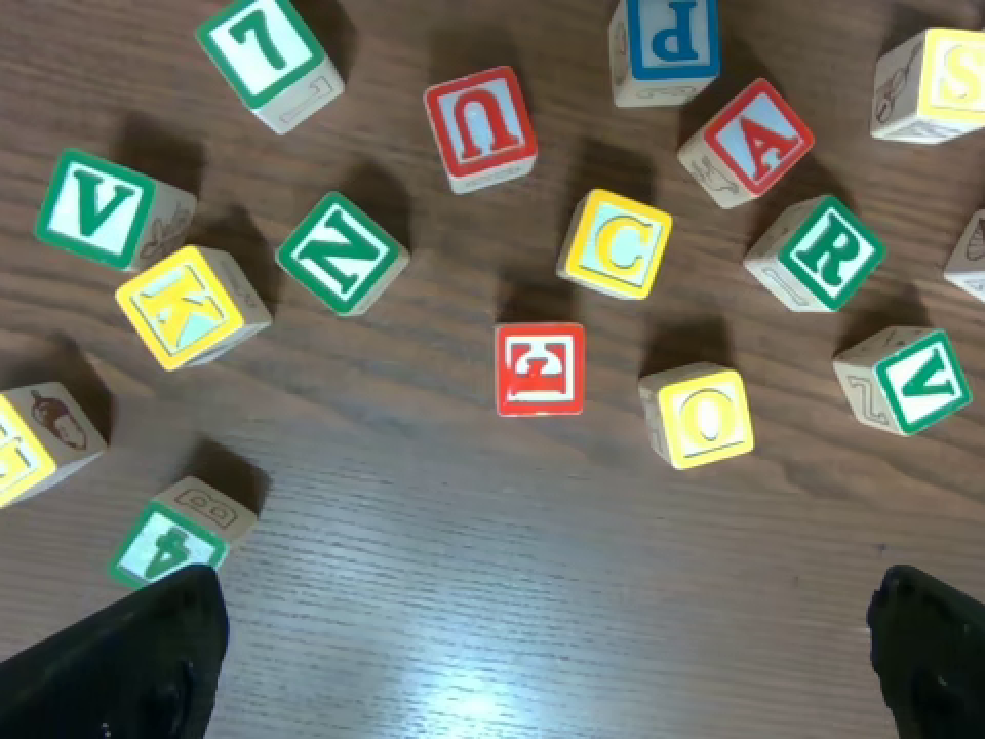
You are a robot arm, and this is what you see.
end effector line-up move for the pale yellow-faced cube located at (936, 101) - right by 13.5 centimetres, up by 5.5 centimetres
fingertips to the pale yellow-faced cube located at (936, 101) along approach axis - 17.4 centimetres
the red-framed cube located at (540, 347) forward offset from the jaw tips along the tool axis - 13.2 centimetres
